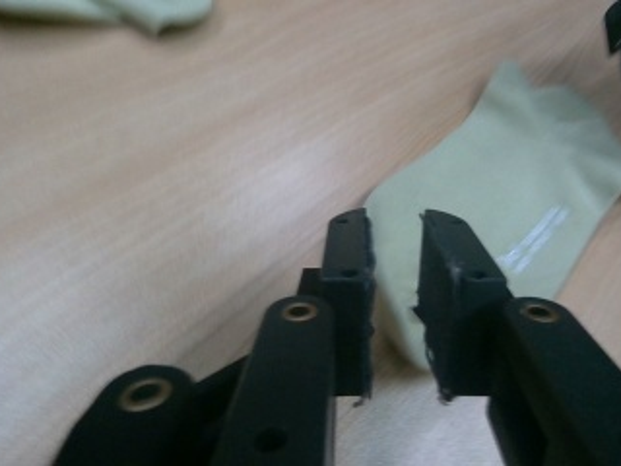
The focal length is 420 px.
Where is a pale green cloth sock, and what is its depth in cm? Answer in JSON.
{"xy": [530, 169], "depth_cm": 19.8}
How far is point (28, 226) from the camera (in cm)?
13.0
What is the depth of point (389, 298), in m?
0.137
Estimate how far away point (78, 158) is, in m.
0.146
